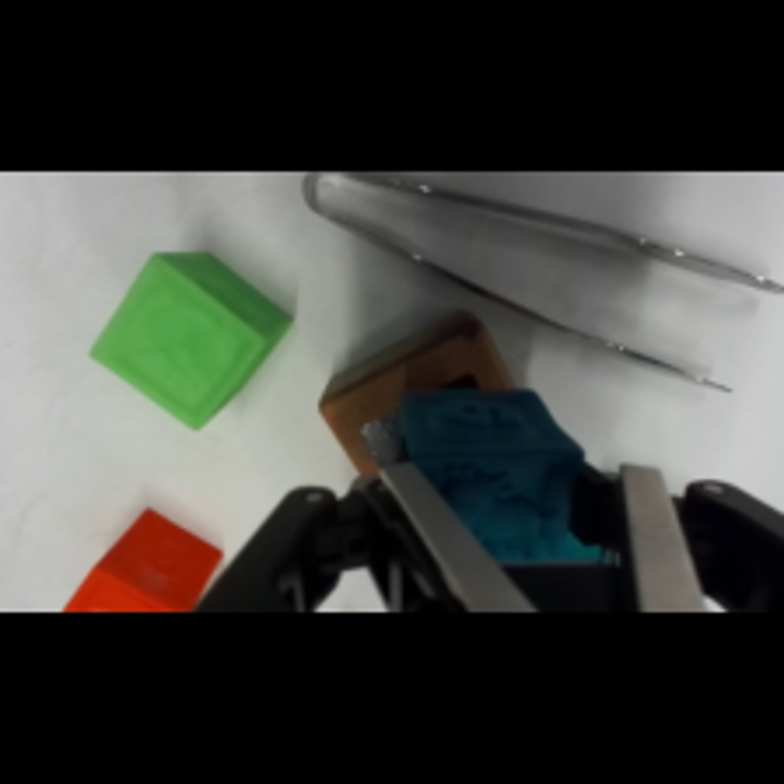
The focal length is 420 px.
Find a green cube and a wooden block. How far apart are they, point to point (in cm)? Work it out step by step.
Green cube: pixel (190, 334), depth ~ 17.6 cm
Wooden block: pixel (456, 351), depth ~ 18.7 cm
Gap across the image ~ 11.2 cm
Depth gap = 18.7 - 17.6 = 1.1 cm
Straight-line distance = sqrt(gap across the image**2 + depth gap**2) = sqrt(11.2**2 + 1.1**2) = 11.3 cm
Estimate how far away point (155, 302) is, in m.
0.172
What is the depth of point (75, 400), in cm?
23.7
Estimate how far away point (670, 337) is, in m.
0.222
